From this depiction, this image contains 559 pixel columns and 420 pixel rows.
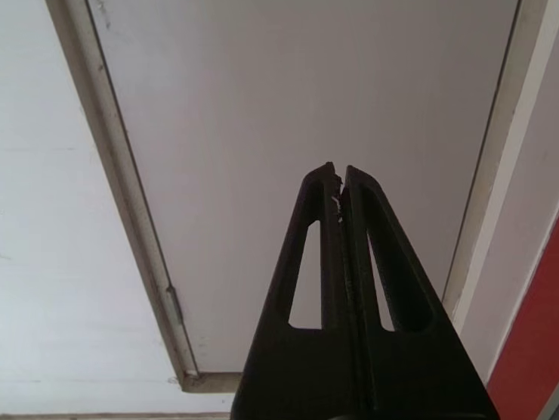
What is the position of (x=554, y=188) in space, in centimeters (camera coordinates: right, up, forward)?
(39.7, 3.1, 69.8)

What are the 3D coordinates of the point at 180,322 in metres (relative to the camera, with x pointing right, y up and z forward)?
(-0.196, -0.222, 0.993)

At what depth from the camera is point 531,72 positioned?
0.609m

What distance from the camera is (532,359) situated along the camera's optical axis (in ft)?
2.712

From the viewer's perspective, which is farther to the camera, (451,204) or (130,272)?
(130,272)

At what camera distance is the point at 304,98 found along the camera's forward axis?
658 mm

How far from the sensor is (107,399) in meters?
1.154

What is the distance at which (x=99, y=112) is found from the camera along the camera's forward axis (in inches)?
26.51

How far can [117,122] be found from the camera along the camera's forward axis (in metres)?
0.690

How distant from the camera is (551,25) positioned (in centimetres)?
56.0

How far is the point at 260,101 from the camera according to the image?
663 mm

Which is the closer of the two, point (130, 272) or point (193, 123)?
point (193, 123)

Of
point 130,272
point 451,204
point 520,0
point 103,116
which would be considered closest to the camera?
point 520,0

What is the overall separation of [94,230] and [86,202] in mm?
59

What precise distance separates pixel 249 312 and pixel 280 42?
21.70 inches

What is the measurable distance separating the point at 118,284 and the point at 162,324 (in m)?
0.139

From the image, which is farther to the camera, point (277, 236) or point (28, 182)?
point (277, 236)

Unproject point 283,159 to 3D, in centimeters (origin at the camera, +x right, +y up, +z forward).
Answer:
(0.7, 7.5, 72.7)

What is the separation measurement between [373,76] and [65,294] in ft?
2.170

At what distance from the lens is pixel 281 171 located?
0.742 metres

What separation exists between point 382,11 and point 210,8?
20.4cm

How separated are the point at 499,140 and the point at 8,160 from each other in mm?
697

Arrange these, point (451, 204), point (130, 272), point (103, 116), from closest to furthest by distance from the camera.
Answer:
point (103, 116) < point (451, 204) < point (130, 272)
